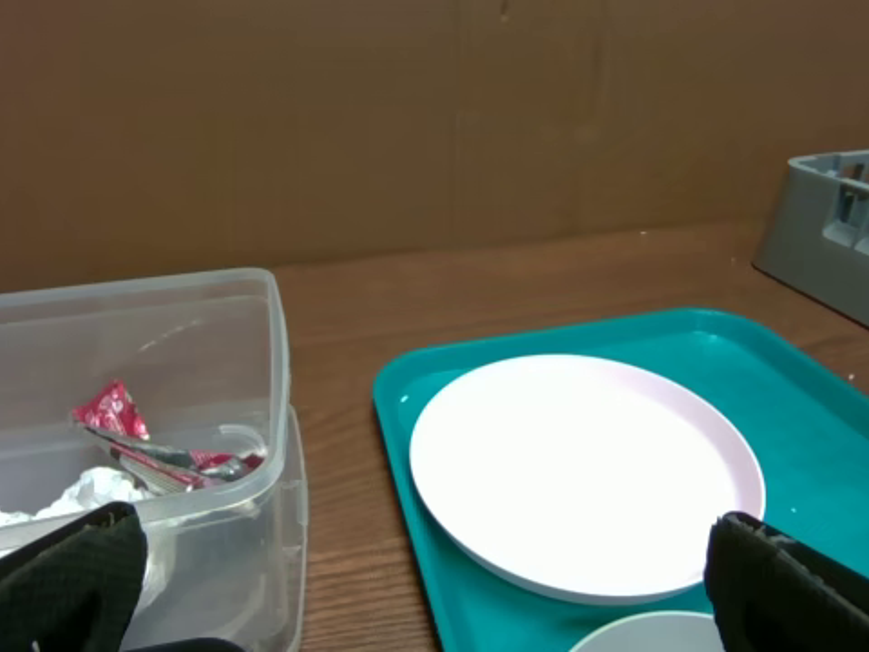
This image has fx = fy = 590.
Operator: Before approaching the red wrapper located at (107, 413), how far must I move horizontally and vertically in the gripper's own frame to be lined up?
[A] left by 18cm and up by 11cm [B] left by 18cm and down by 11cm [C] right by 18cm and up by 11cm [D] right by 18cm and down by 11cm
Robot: B
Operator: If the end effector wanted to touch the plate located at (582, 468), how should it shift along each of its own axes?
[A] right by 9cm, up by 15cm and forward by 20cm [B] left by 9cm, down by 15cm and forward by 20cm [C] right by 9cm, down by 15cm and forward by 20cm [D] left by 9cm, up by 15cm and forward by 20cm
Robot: C
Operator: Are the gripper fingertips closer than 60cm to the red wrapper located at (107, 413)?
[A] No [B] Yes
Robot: B
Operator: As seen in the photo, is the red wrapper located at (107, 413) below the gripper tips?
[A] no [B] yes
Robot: A
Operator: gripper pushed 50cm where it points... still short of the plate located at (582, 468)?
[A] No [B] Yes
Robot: A
